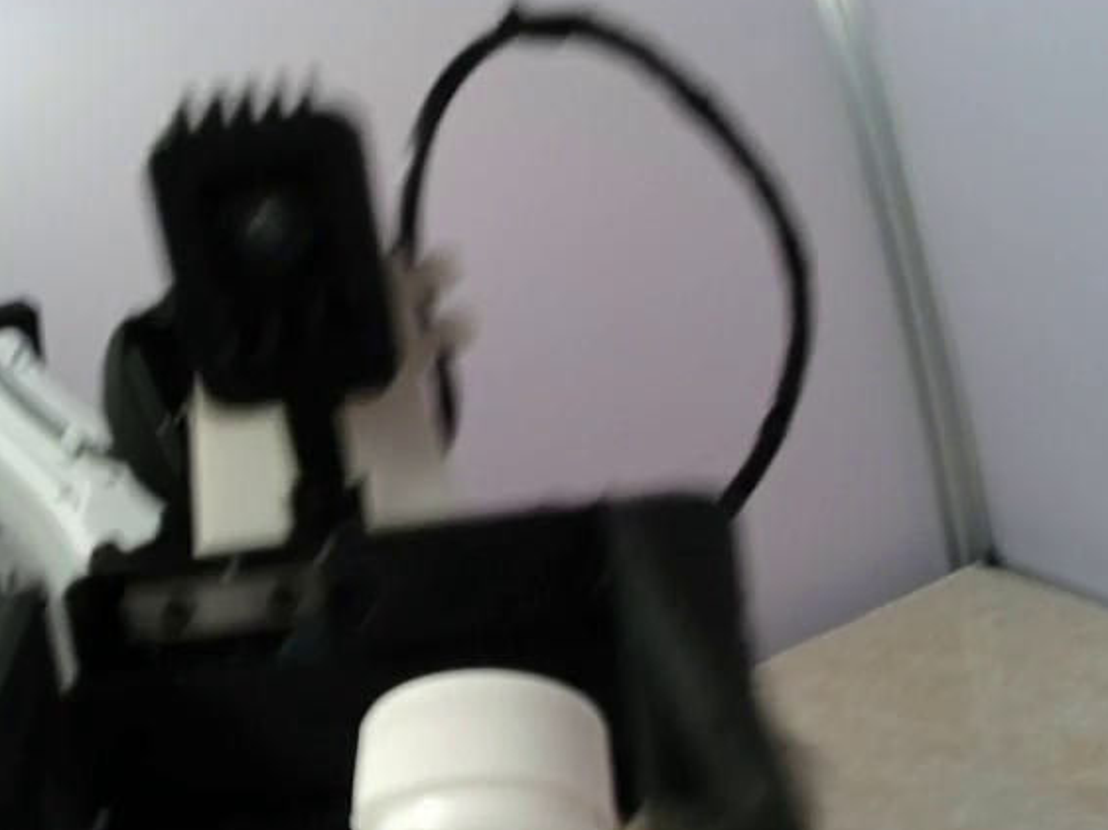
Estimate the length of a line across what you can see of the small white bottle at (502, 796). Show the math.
Physical span ≈ 2.4 cm
Edges: (353, 796), (612, 796)
Span in the image = 612 - 353 = 259 px
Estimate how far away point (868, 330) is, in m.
0.898
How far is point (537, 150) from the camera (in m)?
0.795
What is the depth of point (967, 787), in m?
0.583
